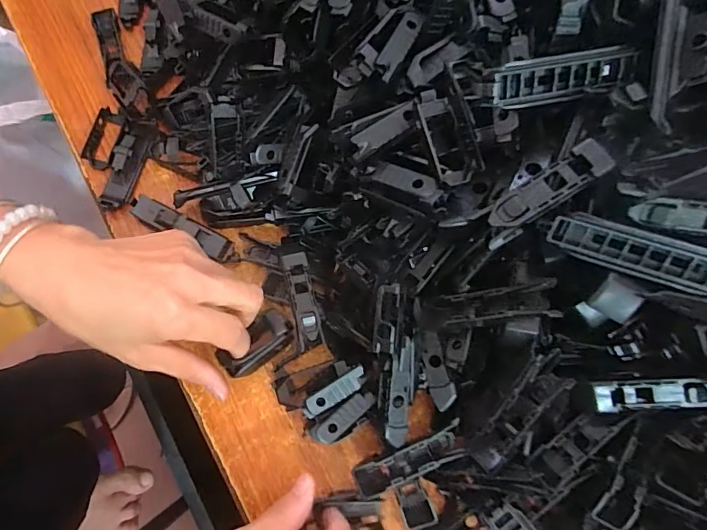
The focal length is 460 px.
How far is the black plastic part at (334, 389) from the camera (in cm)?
27.3
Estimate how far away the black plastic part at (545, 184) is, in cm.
20.5
